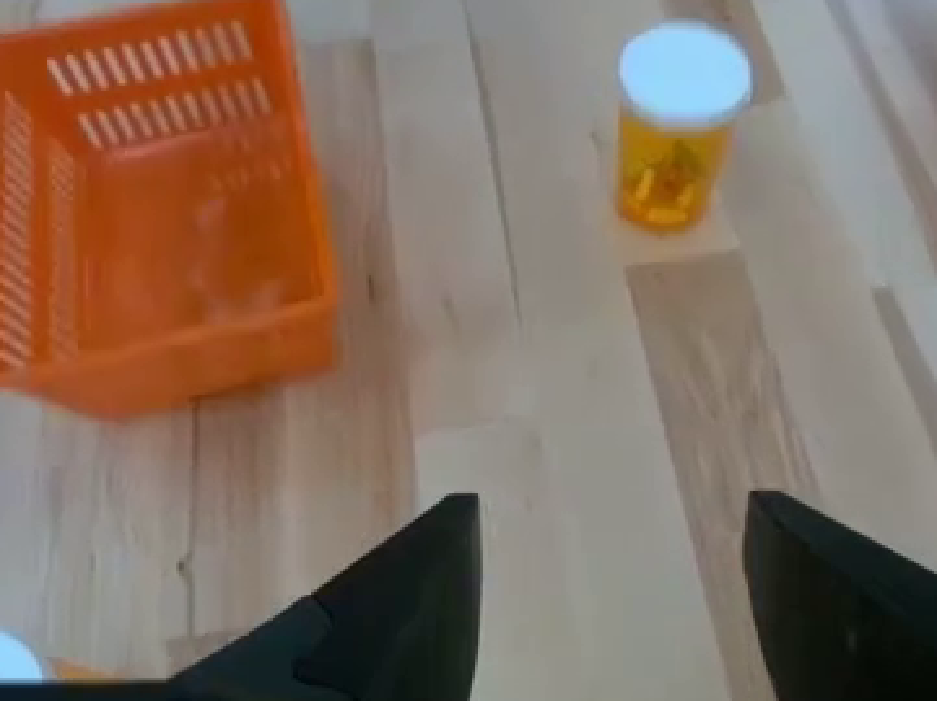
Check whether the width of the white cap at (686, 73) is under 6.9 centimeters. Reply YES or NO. YES.
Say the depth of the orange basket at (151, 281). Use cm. 32 centimeters, roughly.
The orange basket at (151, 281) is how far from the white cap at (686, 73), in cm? My estimate is 21 centimeters.
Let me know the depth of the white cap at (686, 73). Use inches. It's roughly 11 inches from the lens.
